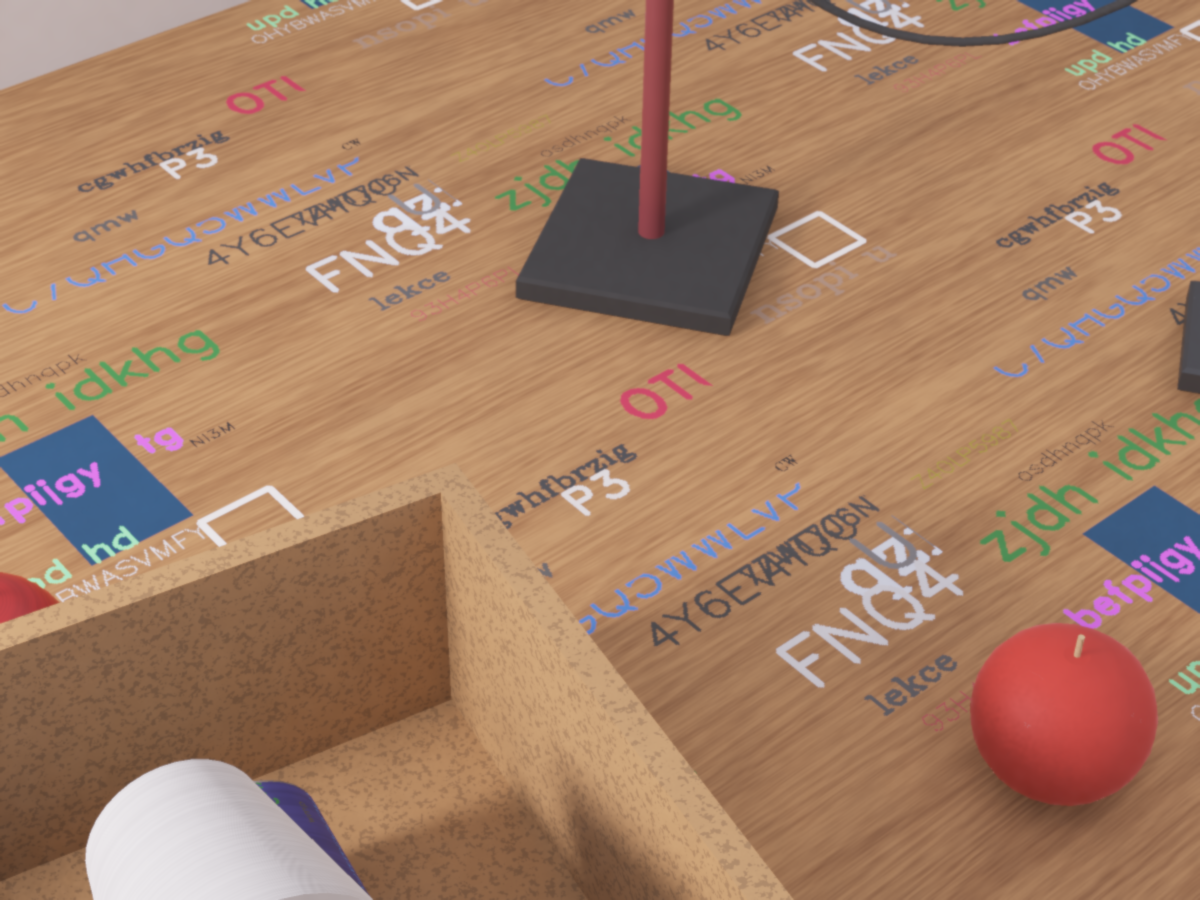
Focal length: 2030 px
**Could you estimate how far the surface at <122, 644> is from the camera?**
roughly 73.5 centimeters

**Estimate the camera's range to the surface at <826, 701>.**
roughly 85.6 centimeters

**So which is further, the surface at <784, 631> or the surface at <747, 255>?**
the surface at <747, 255>

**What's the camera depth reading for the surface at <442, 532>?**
roughly 78.6 centimeters

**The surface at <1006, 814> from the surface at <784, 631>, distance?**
roughly 13.0 centimeters

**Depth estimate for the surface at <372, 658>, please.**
roughly 80.9 centimeters

